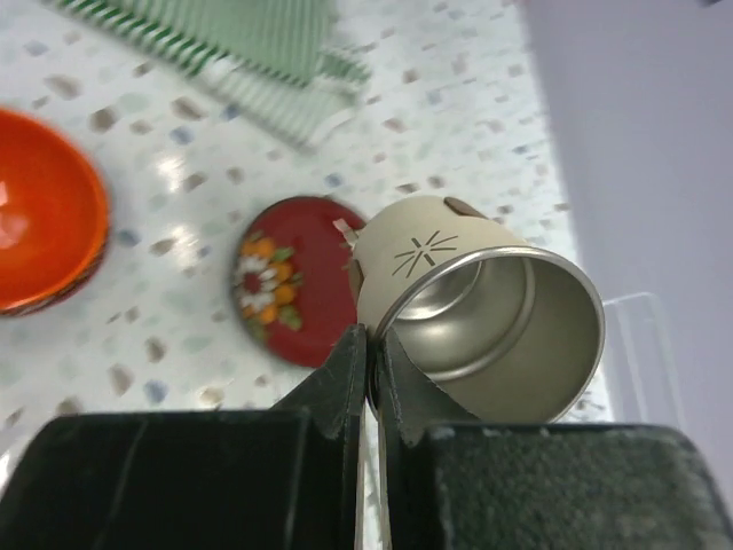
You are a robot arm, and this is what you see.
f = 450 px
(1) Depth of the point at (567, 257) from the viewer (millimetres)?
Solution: around 635 millimetres
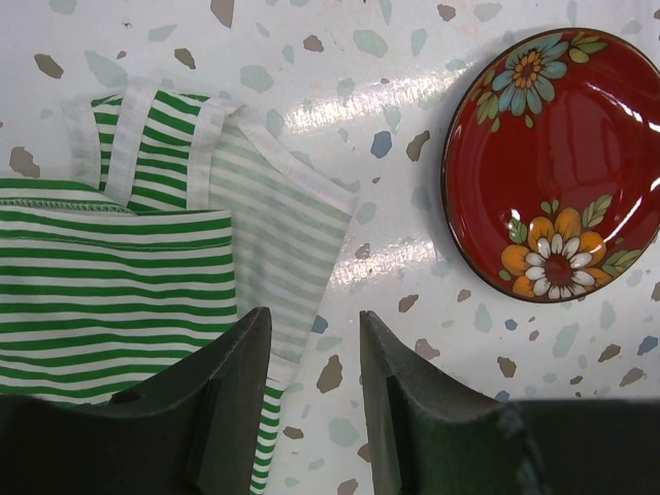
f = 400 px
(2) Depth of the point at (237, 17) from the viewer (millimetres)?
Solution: around 208 millimetres
